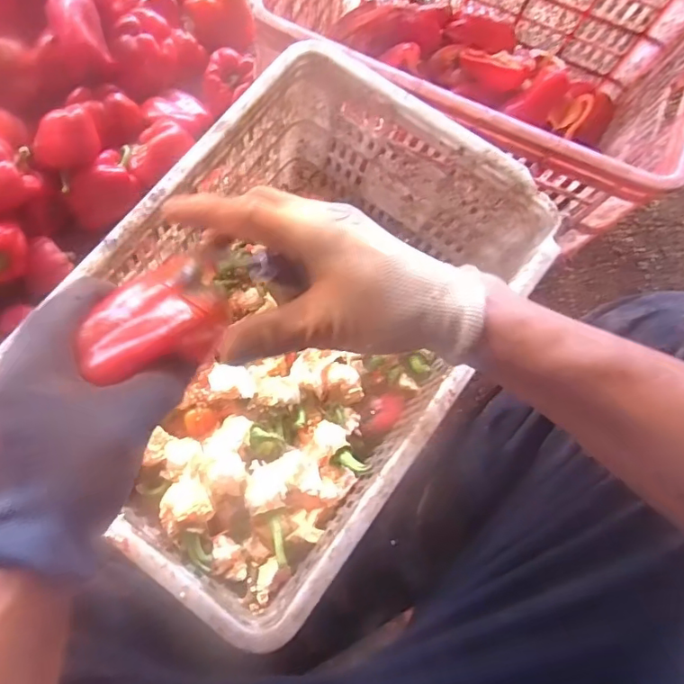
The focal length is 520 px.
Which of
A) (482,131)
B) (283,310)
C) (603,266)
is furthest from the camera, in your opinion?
(603,266)

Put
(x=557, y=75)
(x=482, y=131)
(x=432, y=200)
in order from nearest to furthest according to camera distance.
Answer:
1. (x=482, y=131)
2. (x=432, y=200)
3. (x=557, y=75)

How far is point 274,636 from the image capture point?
408mm

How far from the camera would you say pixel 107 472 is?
0.777 ft

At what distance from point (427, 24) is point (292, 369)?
548 millimetres

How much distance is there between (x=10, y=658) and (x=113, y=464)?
0.326ft

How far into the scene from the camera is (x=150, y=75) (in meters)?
0.730

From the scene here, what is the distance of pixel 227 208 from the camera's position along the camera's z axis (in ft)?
0.933

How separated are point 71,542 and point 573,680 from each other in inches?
14.55

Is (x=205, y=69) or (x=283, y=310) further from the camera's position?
(x=205, y=69)

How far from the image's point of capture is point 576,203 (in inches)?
25.45

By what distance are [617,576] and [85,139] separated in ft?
2.417

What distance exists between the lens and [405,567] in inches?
22.08

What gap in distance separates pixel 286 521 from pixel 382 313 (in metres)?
0.306

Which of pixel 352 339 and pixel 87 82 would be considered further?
pixel 87 82

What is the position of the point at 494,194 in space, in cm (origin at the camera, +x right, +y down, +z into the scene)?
(15.9, -16.2, 59.9)

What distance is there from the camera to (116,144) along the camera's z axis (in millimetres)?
729

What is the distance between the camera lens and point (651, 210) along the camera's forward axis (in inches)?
32.94

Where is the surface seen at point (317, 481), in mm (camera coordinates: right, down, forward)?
(-31, 142, 535)

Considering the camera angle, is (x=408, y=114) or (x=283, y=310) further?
(x=408, y=114)

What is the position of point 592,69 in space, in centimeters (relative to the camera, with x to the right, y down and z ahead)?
(34.3, -38.7, 79.7)

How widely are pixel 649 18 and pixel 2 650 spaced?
91.6cm

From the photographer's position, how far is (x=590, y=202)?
2.072 ft
